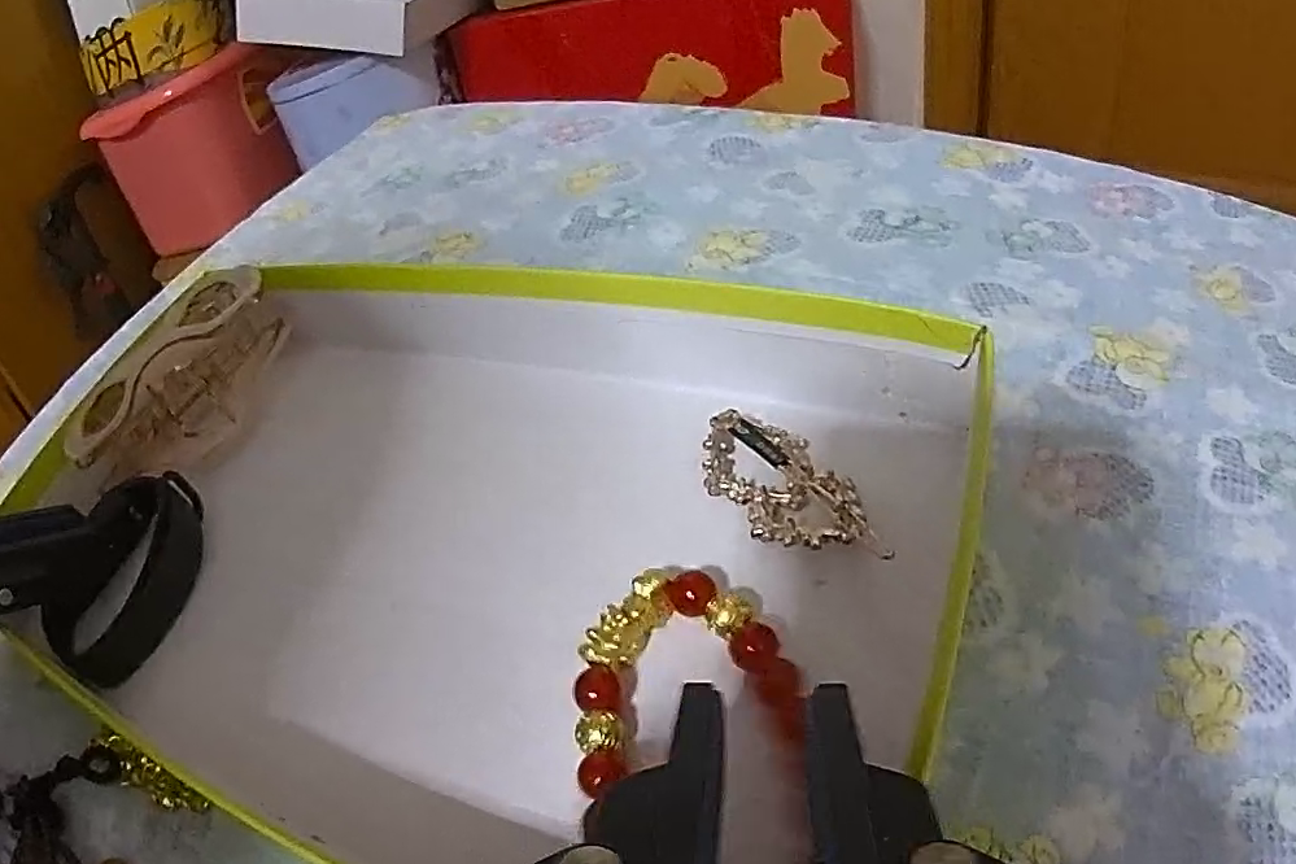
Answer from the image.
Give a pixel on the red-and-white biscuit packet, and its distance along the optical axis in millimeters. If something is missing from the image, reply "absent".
absent
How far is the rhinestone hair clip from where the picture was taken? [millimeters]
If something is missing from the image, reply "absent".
Somewhere near 179 mm.
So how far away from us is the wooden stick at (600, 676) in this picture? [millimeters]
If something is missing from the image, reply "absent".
absent
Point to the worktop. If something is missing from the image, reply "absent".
(1283, 419)
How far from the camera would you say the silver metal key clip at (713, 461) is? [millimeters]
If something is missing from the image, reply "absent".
absent
